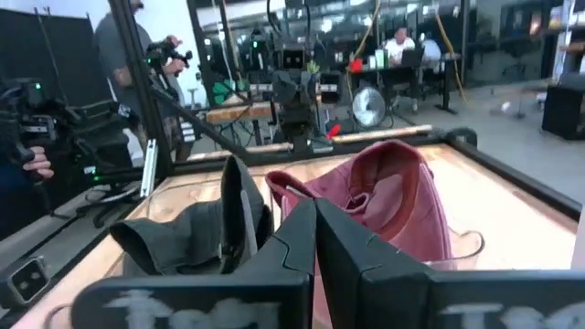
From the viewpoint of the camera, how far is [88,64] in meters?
2.896

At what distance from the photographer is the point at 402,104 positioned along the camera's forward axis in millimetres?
4785

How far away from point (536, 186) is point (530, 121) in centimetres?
412.1

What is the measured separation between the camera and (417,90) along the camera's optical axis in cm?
471.6

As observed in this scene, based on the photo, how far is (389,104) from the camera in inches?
188.07

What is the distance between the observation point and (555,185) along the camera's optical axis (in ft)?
7.170

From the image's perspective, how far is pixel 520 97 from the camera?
453.6cm

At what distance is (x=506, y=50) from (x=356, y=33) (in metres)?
2.427

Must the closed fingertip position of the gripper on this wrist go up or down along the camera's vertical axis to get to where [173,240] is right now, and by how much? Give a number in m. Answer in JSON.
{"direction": "down", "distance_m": 0.068}

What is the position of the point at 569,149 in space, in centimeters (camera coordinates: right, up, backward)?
(259.0, 12.7, -273.4)

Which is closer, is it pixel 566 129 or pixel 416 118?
pixel 566 129

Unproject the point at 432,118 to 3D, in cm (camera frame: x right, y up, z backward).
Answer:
(213.0, 66.9, -442.6)

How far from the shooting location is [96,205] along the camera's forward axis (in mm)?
2674

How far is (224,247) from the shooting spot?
30.3cm

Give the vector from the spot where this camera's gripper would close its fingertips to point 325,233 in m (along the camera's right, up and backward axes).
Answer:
(0.000, -0.002, 0.021)

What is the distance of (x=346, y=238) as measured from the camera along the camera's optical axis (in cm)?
7.5

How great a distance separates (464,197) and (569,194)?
2.271 m

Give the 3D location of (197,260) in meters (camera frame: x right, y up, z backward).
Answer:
(-0.105, -0.112, -0.339)

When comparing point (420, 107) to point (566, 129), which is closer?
point (566, 129)

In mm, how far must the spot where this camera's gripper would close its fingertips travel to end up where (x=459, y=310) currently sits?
74

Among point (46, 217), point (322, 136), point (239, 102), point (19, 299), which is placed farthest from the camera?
point (46, 217)

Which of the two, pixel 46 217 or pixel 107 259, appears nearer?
pixel 107 259

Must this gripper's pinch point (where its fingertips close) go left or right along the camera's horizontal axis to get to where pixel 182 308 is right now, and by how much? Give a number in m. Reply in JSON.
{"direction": "left", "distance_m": 0.023}

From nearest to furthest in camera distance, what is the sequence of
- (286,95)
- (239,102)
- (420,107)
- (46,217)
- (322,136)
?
(286,95), (322,136), (239,102), (46,217), (420,107)

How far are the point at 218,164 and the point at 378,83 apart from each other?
4339 mm

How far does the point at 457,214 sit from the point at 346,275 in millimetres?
452

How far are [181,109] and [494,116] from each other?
451.2 cm
